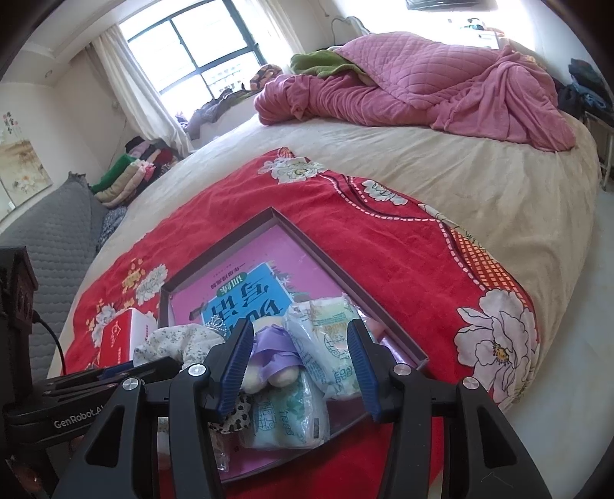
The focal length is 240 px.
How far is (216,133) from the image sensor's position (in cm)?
237.2

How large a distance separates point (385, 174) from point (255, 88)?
2.836m

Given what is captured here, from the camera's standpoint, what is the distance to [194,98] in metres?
2.489

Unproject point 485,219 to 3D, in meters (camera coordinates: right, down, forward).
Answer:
(0.219, -0.052, 0.218)

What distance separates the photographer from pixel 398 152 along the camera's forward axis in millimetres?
388

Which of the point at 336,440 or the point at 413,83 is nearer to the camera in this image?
the point at 336,440

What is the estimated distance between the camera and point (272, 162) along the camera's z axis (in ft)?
1.890

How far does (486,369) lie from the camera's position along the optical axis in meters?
0.134

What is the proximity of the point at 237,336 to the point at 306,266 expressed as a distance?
0.185 meters

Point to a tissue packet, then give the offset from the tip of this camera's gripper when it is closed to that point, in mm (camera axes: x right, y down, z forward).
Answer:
(326, 338), offset (15, 14, 24)

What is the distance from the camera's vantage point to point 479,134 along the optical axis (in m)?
0.338

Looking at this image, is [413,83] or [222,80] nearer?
[413,83]

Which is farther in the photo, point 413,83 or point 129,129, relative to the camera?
point 129,129

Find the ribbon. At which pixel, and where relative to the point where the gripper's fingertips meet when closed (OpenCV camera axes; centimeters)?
(273,346), offset (-2.0, 1.7, 1.6)

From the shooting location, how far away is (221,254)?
1.158 ft

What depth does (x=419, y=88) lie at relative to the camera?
1.369 ft

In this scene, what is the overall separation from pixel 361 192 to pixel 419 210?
0.095 m

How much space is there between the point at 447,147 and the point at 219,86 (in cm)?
353.2

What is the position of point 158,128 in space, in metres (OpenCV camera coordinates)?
(-1.559, -1.455, 1.908)
